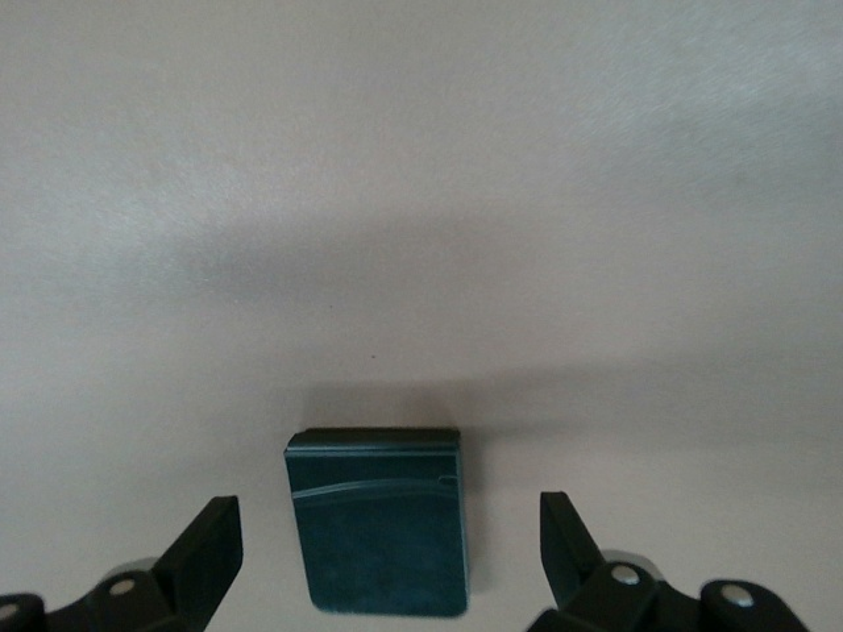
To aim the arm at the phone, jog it 7 millimetres to the left and 25 millimetres down.
